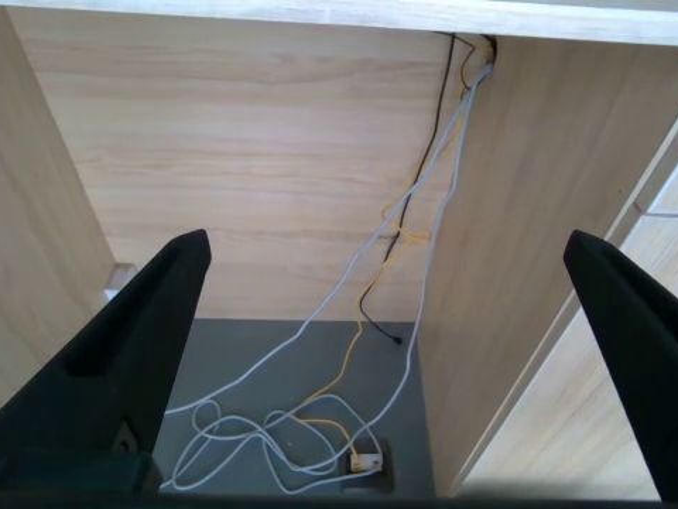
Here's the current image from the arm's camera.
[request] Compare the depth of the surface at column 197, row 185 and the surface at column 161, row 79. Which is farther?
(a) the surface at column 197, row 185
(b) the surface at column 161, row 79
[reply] a
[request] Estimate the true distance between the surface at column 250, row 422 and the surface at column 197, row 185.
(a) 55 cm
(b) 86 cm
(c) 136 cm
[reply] a
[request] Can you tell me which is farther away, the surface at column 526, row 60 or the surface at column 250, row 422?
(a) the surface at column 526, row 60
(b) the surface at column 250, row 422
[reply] b
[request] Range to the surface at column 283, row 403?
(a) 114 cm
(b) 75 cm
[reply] a
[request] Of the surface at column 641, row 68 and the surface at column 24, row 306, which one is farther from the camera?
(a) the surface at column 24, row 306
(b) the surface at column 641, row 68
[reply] a
